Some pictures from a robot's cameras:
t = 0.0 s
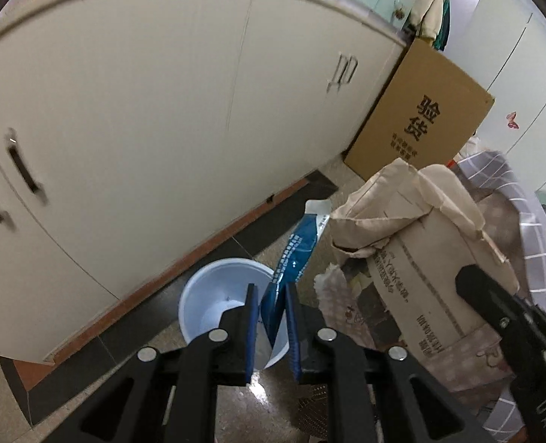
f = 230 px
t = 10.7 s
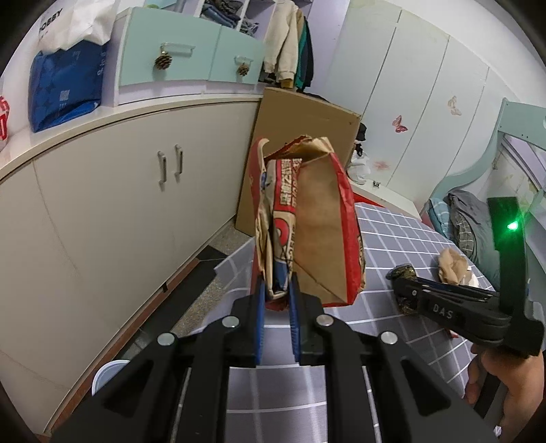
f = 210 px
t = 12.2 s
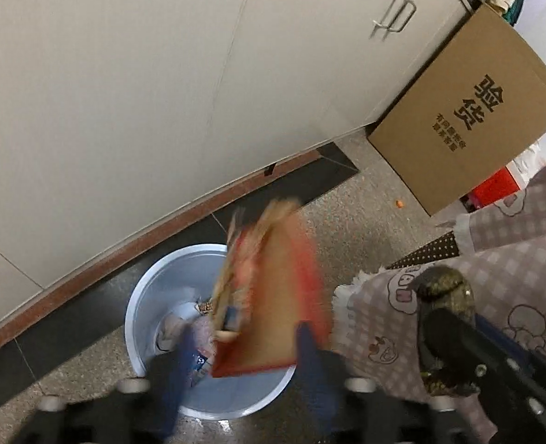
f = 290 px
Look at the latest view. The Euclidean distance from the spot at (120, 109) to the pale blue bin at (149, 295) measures 0.253 m.
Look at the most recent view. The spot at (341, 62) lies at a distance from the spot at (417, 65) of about 0.506 m.
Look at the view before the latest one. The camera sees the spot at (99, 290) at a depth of 0.428 m.
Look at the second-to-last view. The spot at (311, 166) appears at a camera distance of 0.117 m.
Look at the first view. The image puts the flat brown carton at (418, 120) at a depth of 0.812 m.
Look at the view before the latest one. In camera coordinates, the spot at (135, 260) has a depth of 0.555 m.
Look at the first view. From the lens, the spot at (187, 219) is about 0.546 m away.
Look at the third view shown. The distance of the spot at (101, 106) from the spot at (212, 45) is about 0.144 m.
